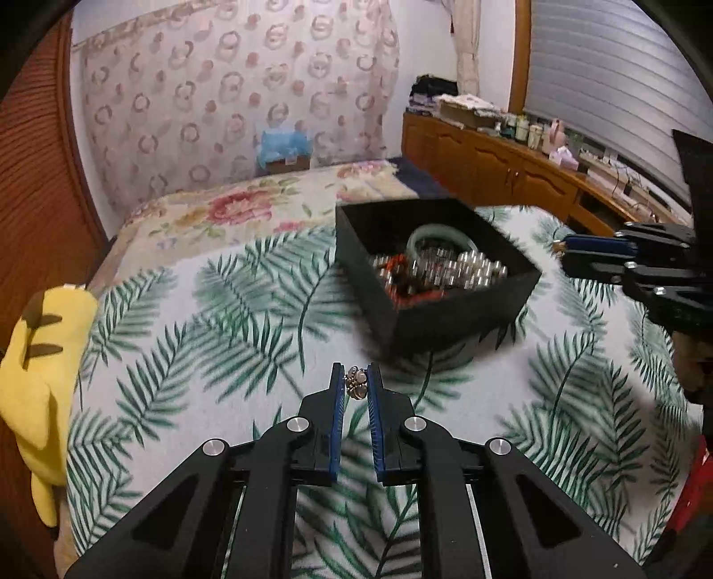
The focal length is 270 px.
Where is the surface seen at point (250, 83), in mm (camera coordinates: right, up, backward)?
(-706, 1464, -1292)

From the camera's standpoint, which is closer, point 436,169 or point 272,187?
point 272,187

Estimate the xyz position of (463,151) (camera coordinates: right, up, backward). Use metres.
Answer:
(0.682, 0.969, -1.463)

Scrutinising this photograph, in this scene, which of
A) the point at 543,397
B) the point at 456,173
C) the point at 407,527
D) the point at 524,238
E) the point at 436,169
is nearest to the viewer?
the point at 407,527

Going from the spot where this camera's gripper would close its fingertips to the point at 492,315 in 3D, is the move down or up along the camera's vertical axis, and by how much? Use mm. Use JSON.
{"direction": "up", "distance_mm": 26}

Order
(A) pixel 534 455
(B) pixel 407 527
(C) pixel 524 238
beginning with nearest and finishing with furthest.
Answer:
(B) pixel 407 527
(A) pixel 534 455
(C) pixel 524 238

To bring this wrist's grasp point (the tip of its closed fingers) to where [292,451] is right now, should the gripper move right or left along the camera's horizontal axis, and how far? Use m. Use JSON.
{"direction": "left", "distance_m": 0.018}

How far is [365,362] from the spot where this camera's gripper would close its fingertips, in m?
0.06

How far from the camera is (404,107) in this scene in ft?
5.94

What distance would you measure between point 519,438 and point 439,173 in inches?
77.23

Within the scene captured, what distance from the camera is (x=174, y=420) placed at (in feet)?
0.47

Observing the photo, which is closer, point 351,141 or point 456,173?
point 456,173

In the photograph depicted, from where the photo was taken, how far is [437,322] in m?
0.17

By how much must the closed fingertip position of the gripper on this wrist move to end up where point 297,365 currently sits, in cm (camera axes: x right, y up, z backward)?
(-4.0, -0.8, -5.2)

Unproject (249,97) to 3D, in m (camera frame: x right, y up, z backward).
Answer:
(-0.722, 1.388, -1.359)

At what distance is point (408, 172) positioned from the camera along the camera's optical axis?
124.0cm

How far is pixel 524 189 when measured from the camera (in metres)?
1.16

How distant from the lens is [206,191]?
1.08 metres

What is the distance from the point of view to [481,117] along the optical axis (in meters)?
1.27

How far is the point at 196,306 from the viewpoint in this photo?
21.7 centimetres

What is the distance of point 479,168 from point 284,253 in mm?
1590

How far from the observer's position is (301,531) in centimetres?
10.7

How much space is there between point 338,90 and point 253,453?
2.15m

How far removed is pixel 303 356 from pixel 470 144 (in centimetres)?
174.1

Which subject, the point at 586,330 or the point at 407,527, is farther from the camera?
the point at 586,330

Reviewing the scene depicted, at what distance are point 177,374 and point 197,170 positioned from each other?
76.84 inches

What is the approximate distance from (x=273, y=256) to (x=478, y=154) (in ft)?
5.28
